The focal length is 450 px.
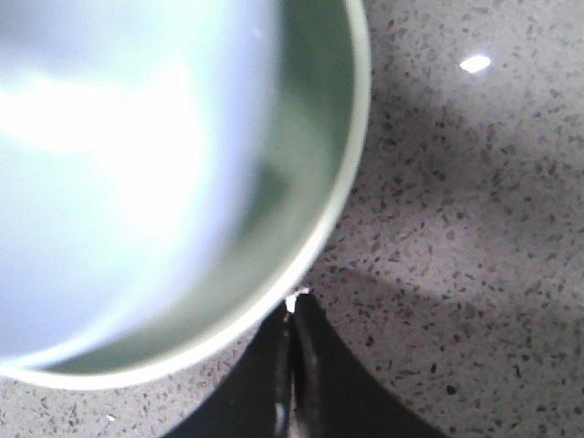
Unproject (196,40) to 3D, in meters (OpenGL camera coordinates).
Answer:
(-0.030, 0.054, -0.145)

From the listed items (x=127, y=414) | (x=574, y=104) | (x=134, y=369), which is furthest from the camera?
(x=127, y=414)

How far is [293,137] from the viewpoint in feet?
0.432

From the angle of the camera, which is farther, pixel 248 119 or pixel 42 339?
pixel 248 119

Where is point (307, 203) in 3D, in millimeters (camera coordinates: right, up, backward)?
(5, 1, -116)

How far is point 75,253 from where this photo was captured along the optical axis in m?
0.138

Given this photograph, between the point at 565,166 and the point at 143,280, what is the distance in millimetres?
129

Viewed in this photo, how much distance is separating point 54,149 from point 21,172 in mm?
13

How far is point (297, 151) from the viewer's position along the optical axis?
0.129 meters

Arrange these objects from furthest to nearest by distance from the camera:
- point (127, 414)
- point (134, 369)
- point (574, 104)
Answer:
point (127, 414), point (574, 104), point (134, 369)

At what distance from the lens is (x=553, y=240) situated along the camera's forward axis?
132mm

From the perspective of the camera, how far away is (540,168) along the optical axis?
134mm

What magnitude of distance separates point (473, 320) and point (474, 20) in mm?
92

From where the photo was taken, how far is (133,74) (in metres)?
0.151

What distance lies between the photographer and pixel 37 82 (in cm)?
14.9

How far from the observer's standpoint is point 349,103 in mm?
99

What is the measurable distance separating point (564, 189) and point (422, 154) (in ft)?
0.134

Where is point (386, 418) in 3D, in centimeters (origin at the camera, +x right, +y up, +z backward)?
(1.4, -3.0, -6.4)

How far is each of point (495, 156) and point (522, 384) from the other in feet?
0.220

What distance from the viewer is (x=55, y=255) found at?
5.36 inches

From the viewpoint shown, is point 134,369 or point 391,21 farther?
point 391,21
